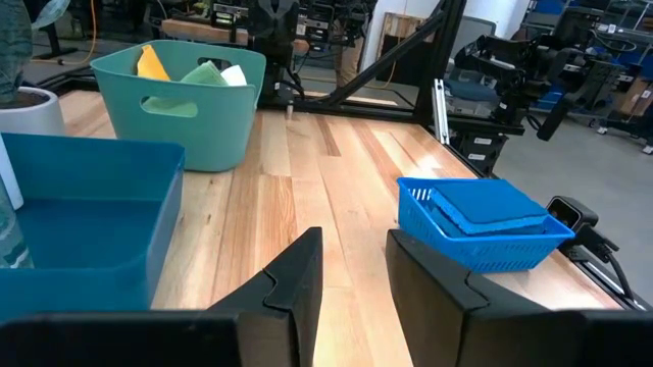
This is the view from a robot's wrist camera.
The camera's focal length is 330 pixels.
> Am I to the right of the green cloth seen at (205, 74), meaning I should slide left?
yep
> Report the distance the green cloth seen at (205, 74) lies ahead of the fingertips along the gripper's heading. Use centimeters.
32.9 centimeters along the approach axis.
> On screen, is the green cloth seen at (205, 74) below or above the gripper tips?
In the 2D image, the green cloth seen at (205, 74) is above the gripper tips.
